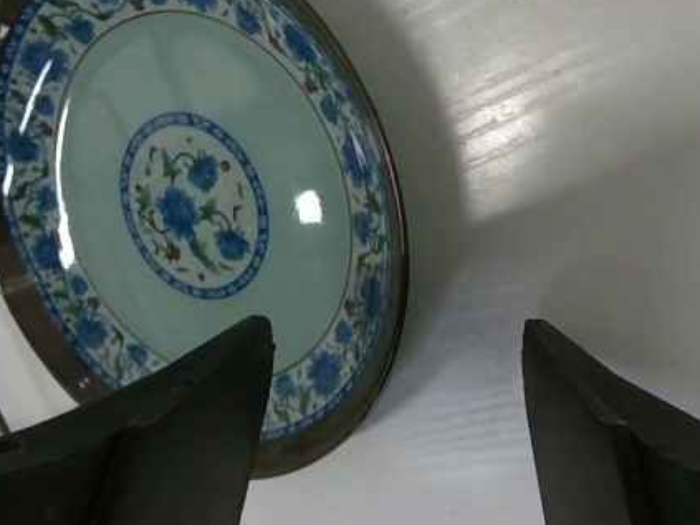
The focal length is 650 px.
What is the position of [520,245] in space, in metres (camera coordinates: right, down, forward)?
(0.039, -0.004, 0.146)

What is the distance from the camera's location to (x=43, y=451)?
77 mm

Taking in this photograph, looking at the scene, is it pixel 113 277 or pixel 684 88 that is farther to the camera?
pixel 113 277

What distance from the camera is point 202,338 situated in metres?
0.202

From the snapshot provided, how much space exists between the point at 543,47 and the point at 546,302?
56 mm

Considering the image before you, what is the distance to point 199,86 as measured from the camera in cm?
17.6

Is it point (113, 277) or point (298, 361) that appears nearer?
point (298, 361)

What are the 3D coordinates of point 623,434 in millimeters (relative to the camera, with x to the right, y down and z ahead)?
(34, 22, 79)

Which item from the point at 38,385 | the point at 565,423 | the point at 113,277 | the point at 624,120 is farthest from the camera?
the point at 38,385

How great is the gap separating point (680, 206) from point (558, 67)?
0.038m

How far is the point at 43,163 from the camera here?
0.211 metres

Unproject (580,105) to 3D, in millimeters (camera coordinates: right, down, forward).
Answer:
(48, -33, 130)

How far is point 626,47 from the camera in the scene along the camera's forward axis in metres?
0.123

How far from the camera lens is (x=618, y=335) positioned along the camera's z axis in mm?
140

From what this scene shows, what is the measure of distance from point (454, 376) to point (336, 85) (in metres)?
0.077

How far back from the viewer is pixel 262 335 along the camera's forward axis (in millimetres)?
139

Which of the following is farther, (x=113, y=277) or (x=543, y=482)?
(x=113, y=277)

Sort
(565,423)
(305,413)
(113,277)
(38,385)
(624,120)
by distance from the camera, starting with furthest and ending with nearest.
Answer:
(38,385)
(113,277)
(305,413)
(624,120)
(565,423)

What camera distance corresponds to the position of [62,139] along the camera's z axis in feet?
0.676

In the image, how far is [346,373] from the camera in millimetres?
171

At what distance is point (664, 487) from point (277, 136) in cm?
13.1
